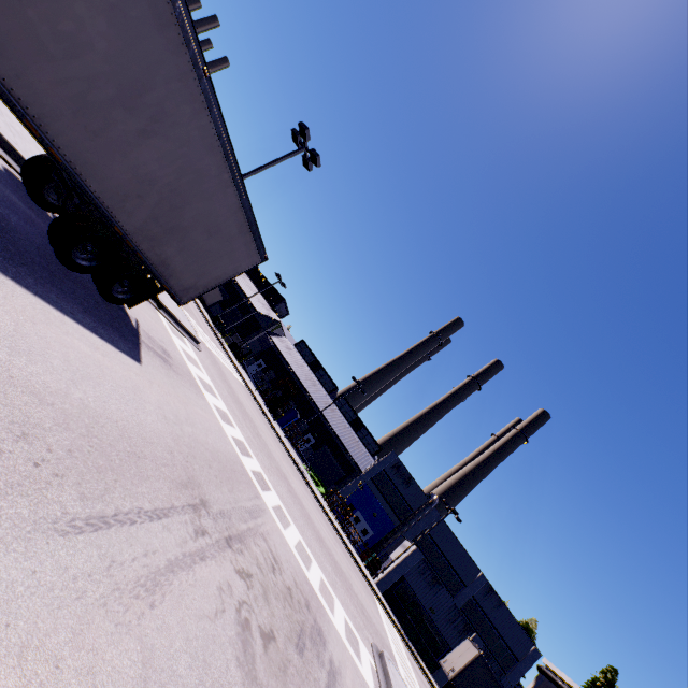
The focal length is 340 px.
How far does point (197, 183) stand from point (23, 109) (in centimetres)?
275

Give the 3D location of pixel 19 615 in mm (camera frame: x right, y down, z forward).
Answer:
(-2100, 1758, 2229)

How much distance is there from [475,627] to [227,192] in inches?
1869

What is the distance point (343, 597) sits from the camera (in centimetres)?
1370

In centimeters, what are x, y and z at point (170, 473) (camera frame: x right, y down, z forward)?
(-284, 212, 564)

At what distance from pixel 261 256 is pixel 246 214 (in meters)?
1.62

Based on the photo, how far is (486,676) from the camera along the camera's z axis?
904 inches

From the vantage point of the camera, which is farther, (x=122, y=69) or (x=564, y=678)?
(x=564, y=678)

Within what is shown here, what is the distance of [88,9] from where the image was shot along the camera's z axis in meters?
4.46

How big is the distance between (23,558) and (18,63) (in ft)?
19.2

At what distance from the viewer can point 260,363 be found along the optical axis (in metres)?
55.3

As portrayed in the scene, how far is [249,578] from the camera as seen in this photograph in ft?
19.9

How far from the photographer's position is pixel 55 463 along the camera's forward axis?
3342mm

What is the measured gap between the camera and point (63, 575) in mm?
2699

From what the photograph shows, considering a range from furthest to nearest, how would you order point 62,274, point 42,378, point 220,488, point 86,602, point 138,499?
point 220,488 > point 62,274 > point 138,499 > point 42,378 > point 86,602

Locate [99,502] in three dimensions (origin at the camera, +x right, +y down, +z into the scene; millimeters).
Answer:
(-2559, 1659, 3600)

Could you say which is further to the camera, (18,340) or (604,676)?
(604,676)

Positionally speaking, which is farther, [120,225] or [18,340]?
[120,225]

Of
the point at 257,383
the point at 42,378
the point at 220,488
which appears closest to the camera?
the point at 42,378

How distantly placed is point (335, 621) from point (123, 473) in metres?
9.02

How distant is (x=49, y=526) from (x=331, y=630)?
8912 mm

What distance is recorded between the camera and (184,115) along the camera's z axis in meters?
6.05

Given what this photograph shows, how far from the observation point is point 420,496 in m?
41.5
